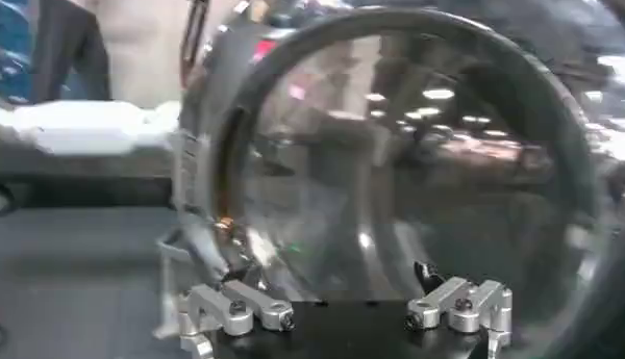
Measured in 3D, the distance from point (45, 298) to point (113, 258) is 8.4 inches.
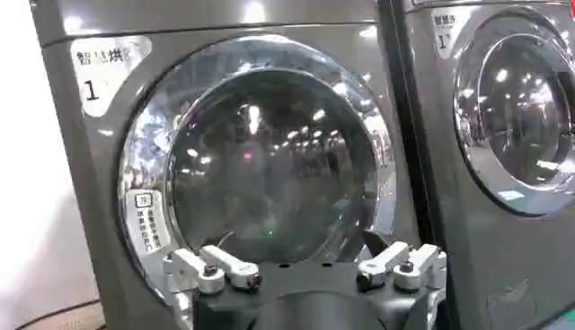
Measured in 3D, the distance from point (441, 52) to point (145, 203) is 28.8 inches.
